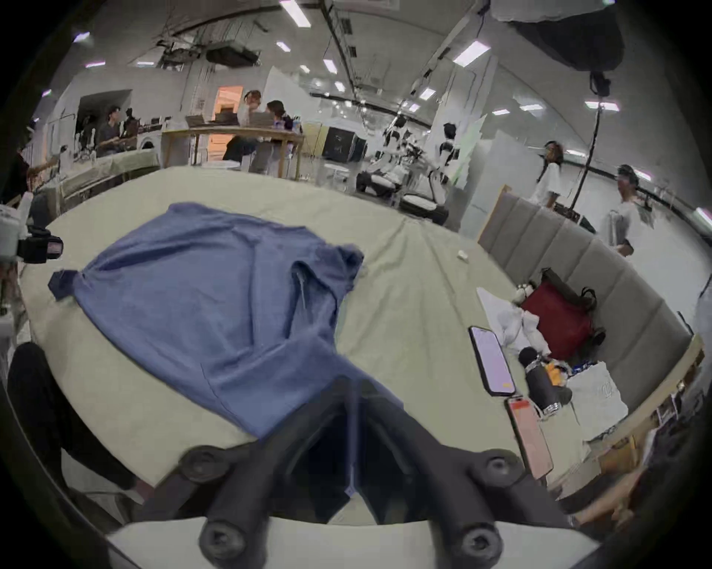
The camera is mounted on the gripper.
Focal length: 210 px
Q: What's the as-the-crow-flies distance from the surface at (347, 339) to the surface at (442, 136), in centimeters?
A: 318.1 cm
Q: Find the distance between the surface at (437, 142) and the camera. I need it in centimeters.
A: 230.4 cm from the camera.
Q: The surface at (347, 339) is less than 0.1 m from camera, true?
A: no
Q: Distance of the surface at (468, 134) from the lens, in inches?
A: 106.4 in or so.
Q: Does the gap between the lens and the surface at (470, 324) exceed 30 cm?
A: yes
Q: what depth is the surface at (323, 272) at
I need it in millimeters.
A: About 370 mm.
